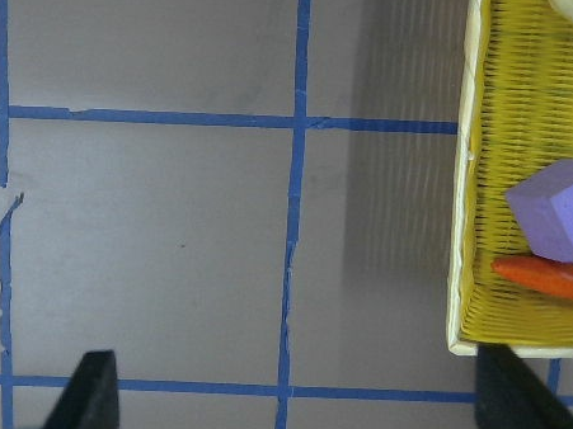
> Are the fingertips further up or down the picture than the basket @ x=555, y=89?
Down.
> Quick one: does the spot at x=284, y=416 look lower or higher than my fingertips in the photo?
Lower.
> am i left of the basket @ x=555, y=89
Yes.
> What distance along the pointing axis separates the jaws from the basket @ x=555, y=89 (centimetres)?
32.4
